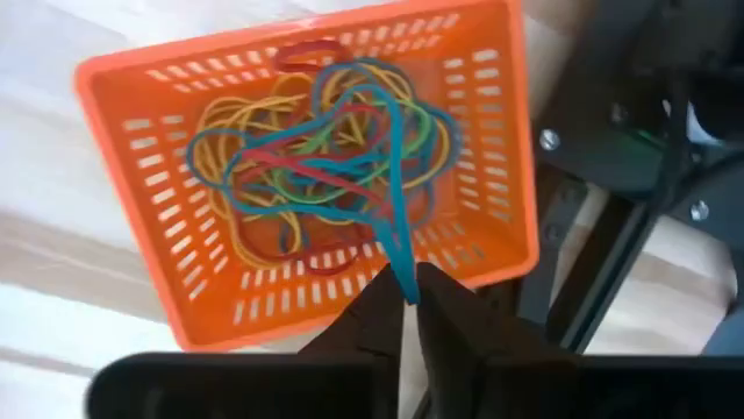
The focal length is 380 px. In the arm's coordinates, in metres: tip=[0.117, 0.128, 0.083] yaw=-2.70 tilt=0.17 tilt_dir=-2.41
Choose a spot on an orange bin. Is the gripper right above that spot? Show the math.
Orange bin: at (309, 175)
Going straight down, the gripper lands at: (370, 201)
Offset right in the picture ~ -0.029 m
Offset up in the picture ~ 0.015 m
Picture right, in the arm's axes = (cos(yaw), sin(yaw)) = (cos(-2.70), sin(-2.70)) = (-0.904, -0.427)
Picture up, in the arm's axes = (-sin(yaw), cos(yaw)) = (0.427, -0.904)
Move = offset right * picture right + offset up * picture up = -0.029 * (-0.904, -0.427) + 0.015 * (0.427, -0.904) = (0.033, -0.001) m
Goal = tip + move = (0.117, 0.128) + (0.033, -0.001) = (0.150, 0.127) m
Distance to move = sqrt(0.033**2 + (-0.001)**2) = 0.033 m
Lined up (within 0.02 m)? 0.033 >= 0.02, so no
